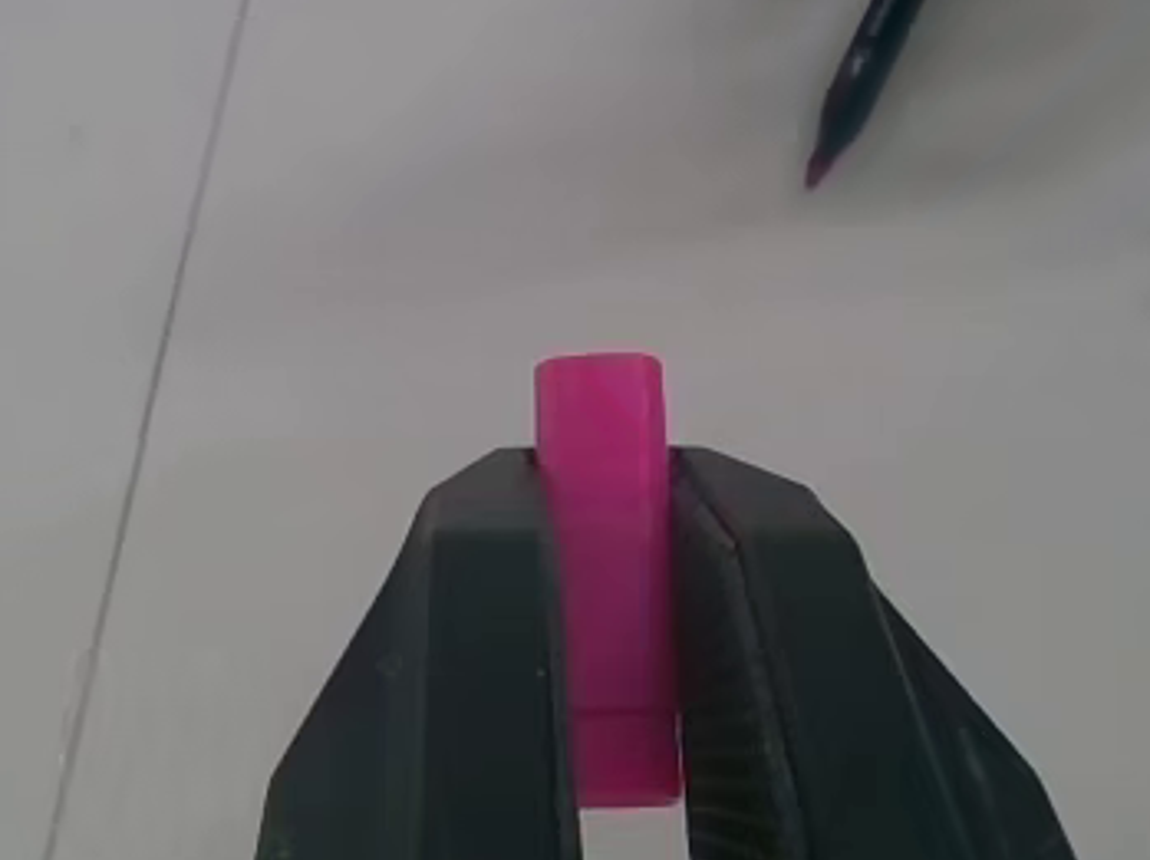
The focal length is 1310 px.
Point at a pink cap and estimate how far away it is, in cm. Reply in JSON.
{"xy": [601, 400], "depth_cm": 9.3}
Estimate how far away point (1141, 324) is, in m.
0.222
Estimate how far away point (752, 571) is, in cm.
7.5
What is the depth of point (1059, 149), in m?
0.248
